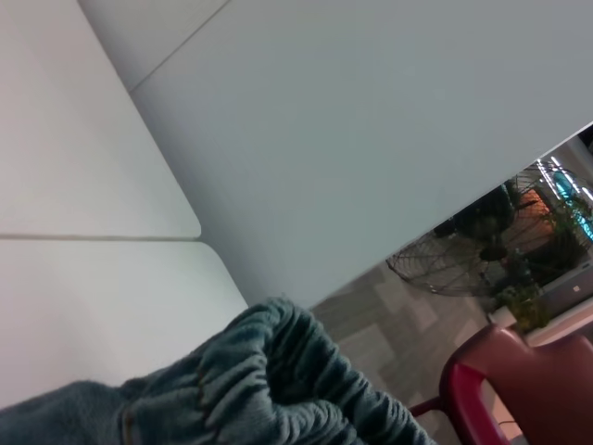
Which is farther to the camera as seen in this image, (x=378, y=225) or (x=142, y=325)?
(x=378, y=225)

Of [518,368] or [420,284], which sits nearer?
[518,368]

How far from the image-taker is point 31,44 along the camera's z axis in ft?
2.075

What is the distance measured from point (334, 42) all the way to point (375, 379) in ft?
7.052

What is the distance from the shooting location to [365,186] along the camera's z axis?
2.130ft

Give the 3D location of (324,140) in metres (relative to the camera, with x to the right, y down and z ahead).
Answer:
(0.041, -0.102, 0.669)

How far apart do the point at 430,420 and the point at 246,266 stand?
2.490 metres

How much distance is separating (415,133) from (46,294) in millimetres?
407

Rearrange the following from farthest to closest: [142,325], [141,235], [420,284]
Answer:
[420,284]
[141,235]
[142,325]

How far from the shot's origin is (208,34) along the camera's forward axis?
0.732 m

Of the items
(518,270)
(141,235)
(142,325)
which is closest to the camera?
(142,325)

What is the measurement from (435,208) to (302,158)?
0.168m

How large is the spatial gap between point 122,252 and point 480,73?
40.9cm

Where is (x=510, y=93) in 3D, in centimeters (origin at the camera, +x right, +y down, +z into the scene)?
(22.8, -13.8, 58.9)

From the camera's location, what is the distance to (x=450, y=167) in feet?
2.008

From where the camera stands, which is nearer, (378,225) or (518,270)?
(378,225)

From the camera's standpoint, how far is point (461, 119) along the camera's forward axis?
0.608 m

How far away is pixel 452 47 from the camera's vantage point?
2.006ft

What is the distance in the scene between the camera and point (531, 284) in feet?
15.465

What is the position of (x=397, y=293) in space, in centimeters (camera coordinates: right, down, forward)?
(70.4, 43.6, 368.8)

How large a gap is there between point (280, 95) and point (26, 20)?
0.995 feet

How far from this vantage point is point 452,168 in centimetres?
61.1

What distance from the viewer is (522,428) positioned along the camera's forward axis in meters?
1.338
